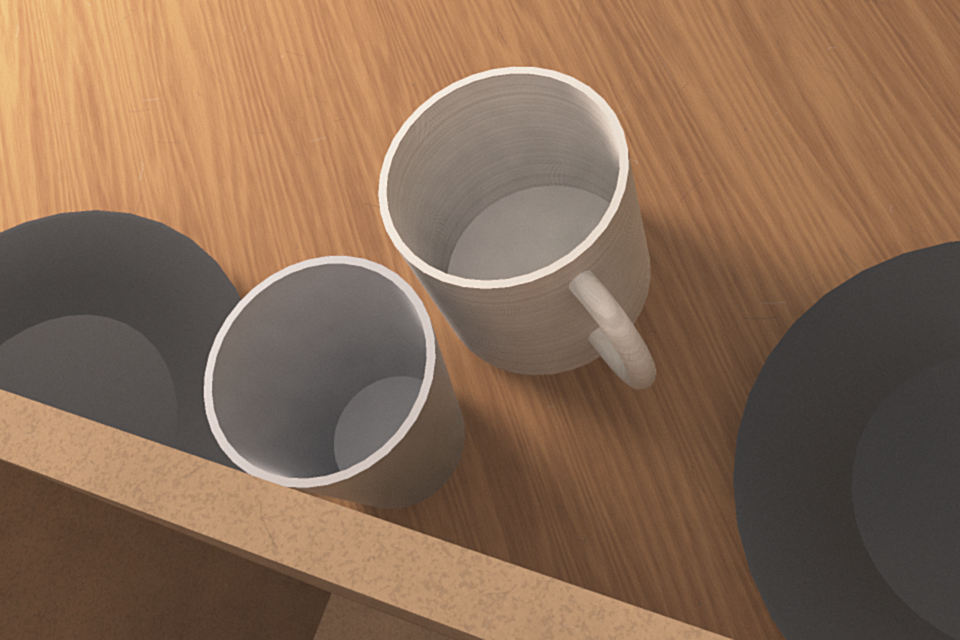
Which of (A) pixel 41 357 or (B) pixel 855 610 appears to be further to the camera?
(A) pixel 41 357

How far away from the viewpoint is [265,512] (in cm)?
17.9

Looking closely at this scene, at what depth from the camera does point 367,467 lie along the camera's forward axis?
0.322 m

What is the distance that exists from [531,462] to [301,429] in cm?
9.3

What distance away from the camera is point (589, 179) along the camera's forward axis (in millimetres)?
427

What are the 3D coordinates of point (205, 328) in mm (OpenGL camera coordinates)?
(-123, -4, -448)

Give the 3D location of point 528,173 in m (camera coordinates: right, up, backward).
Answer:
(0.021, 0.064, -0.436)

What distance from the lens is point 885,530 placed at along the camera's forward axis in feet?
1.164

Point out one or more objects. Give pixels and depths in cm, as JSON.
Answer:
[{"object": "cup", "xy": [335, 386], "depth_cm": 41.5}]

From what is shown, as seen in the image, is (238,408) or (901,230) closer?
(238,408)

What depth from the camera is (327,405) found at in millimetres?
415

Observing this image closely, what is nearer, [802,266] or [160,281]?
[802,266]

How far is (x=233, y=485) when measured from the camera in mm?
182

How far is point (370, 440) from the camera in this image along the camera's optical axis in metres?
0.417

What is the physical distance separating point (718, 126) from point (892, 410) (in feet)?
0.479

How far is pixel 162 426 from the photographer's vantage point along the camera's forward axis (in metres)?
0.444

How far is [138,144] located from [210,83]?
49 millimetres

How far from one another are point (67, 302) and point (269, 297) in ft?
0.559
